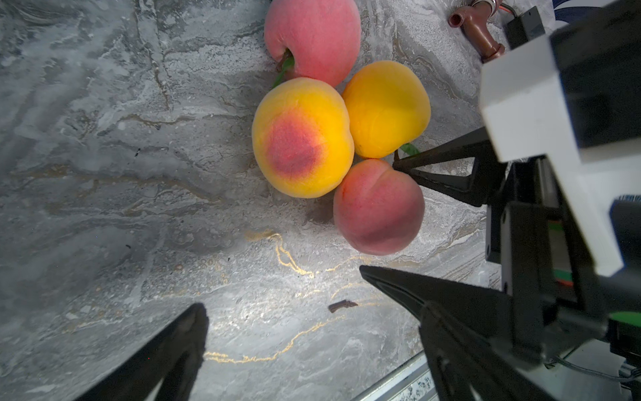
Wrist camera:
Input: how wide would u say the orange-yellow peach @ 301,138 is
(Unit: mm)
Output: Roughly 66 mm.
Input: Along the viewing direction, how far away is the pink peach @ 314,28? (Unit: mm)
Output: It's roughly 155 mm from the lens.
